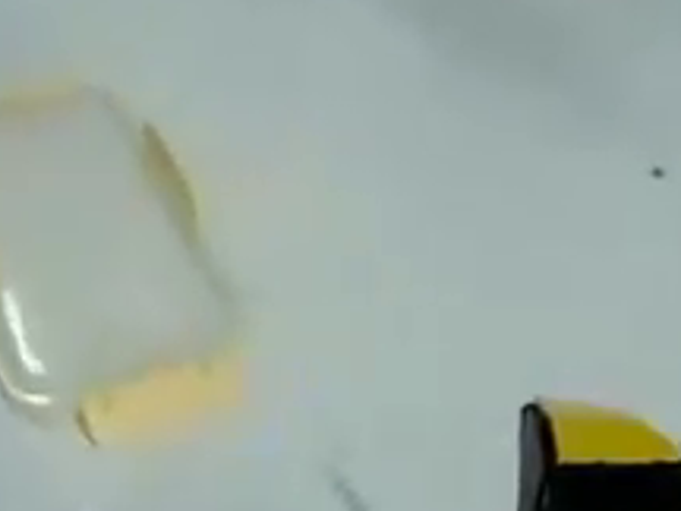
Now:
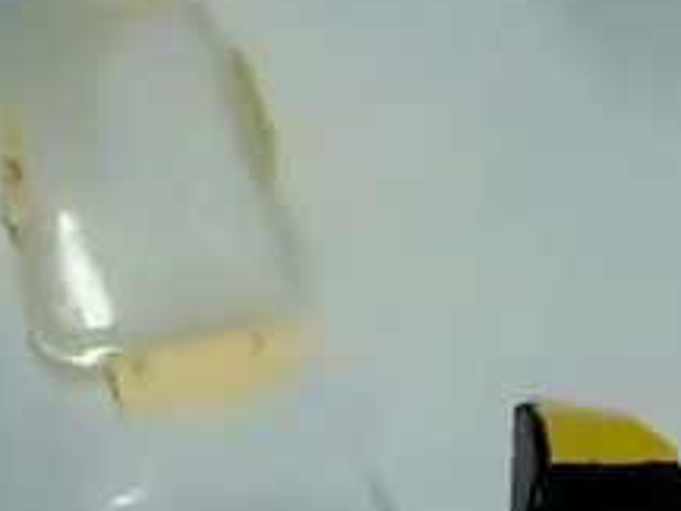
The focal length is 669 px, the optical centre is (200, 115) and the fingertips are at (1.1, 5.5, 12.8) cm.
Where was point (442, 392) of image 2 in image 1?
[389, 396]
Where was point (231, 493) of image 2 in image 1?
[202, 503]
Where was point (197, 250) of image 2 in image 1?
[138, 299]
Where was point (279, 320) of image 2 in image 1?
[223, 351]
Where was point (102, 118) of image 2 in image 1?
[32, 199]
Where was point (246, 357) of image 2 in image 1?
[199, 385]
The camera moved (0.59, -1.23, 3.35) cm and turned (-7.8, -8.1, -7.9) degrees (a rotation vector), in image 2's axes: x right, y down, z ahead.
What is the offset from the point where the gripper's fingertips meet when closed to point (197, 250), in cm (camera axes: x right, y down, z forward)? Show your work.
Same point in image 1: (138, 299)
Lens distortion: too large to triangulate
Depth ≈ 25.1 cm
Right of the camera = (x − centre x) × depth / focal length = (197 − 200) × 25.1 / 669 = -0.1 cm
Down from the camera = (y − centre y) × depth / focal length = (250 − 115) × 25.1 / 669 = 5.1 cm
Offset = (right, down, depth) − fingertips = (-0.1, 5.1, 25.1) − (1.1, 5.5, 12.8) = (-1.2, -0.4, 12.3) cm
Between the fingers? no
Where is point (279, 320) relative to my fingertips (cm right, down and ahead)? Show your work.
Same point in image 1: (223, 351)
Lens distortion: small
Without the rotation = (223, 351) rotated by (7.8, 8.1, 7.9) degrees = (290, 262)
Disparity in y = 262 − 320 = -58 px
Pixels from centre = 262 − 115 = 147 px
Depth = (focal length × move down − pixels from centre × move ahead) / disparity = (669 × (-1.23) − 147 × 3.35) / (-58) = (-822.87 − 492.45) / (-58) = -1315.32 / (-58) = 22.7 cm
Right of the camera ≈ 2.8 cm
Down from the camera ≈ 7.3 cm
Offset = (right, down, depth) − fingertips = (2.8, 7.3, 22.7) − (1.1, 5.5, 12.8) = (1.7, 1.8, 9.9) cm
Between the fingers? no
